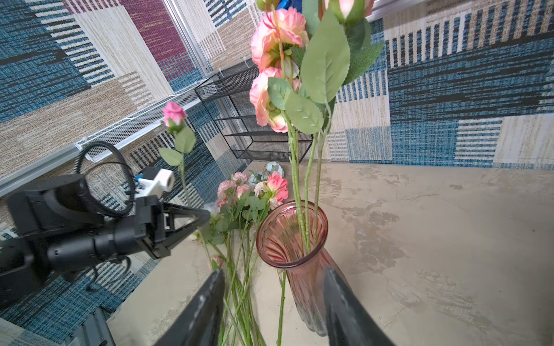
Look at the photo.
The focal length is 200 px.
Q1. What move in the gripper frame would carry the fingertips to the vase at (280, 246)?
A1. 11 mm to the right / 132 mm down / 144 mm forward

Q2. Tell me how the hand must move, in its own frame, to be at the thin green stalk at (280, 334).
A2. 14 mm to the right / 327 mm down / 132 mm forward

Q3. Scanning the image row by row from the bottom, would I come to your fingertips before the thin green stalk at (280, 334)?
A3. No

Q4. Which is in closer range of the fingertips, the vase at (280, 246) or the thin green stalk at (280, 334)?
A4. Nearer: the vase

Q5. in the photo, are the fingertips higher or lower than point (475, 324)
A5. Higher

